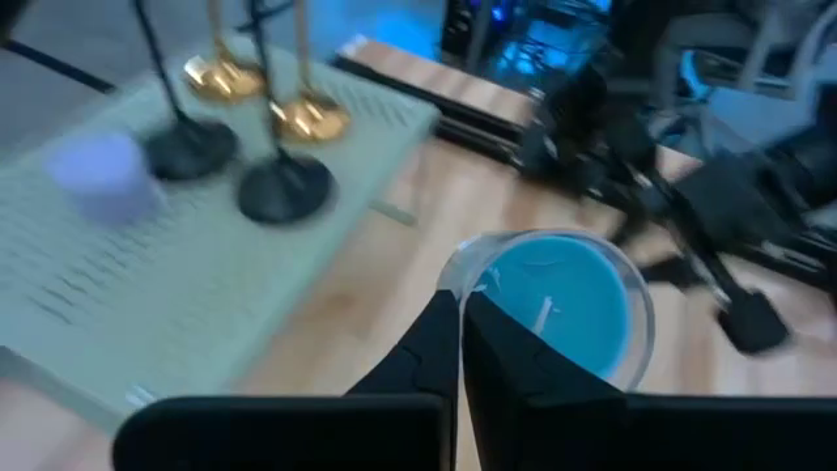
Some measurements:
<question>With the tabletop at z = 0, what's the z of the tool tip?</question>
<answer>About 28.4 centimeters</answer>
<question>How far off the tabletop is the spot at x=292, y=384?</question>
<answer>About 0.0 centimeters</answer>
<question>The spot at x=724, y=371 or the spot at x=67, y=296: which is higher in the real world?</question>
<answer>The spot at x=67, y=296</answer>
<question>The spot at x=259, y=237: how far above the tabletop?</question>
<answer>About 15.4 centimeters</answer>
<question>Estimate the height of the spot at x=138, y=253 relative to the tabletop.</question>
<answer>About 15.4 centimeters</answer>
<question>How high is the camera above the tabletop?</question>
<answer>About 38.0 centimeters</answer>
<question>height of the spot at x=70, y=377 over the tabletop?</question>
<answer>About 15.6 centimeters</answer>
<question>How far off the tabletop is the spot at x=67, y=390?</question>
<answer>About 15.6 centimeters</answer>
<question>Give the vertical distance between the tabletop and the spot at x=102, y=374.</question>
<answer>About 15.6 centimeters</answer>
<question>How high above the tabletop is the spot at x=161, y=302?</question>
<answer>About 15.5 centimeters</answer>
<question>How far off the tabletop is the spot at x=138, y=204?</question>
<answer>About 16.1 centimeters</answer>
